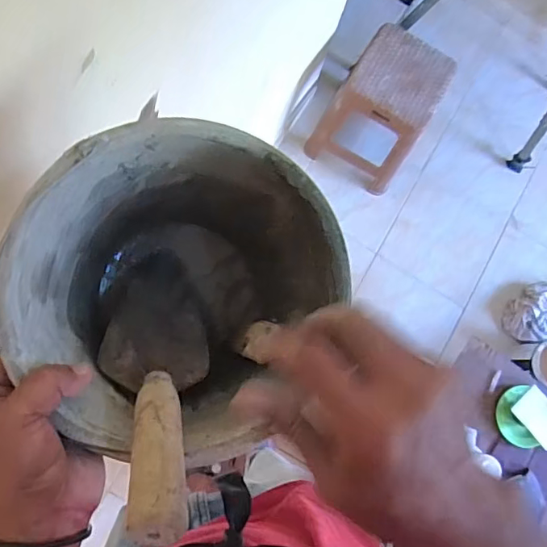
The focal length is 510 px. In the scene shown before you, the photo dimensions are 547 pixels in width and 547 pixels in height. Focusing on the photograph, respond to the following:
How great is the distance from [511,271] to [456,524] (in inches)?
76.14

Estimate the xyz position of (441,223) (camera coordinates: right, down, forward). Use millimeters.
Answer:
(648, -191, 1968)

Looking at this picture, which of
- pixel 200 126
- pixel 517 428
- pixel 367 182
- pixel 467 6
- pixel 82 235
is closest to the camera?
pixel 200 126

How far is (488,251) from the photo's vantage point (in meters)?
1.973

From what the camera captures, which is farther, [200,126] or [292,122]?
[292,122]

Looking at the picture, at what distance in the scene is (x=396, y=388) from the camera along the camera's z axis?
0.781ft

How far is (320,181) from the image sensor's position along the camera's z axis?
185.5cm

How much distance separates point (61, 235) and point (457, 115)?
6.434ft

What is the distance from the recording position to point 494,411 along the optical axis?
146.9cm

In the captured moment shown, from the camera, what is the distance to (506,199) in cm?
201.9

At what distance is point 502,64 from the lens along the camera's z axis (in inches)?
79.30

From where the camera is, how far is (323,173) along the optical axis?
6.091ft

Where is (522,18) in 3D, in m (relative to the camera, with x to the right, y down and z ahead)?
(0.985, -1.008, 2.024)

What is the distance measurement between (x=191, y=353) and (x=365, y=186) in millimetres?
1562

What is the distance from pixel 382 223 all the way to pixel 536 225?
2.104 ft

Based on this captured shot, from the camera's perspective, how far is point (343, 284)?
0.400m

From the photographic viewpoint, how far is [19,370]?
13.25 inches

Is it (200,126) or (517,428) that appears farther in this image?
(517,428)

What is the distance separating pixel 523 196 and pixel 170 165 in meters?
1.952

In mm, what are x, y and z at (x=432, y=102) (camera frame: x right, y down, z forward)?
(480, -517, 1540)

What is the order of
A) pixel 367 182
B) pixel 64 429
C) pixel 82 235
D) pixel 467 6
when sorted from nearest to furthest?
pixel 64 429 < pixel 82 235 < pixel 367 182 < pixel 467 6

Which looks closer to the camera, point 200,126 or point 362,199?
point 200,126

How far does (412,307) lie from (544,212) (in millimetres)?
704
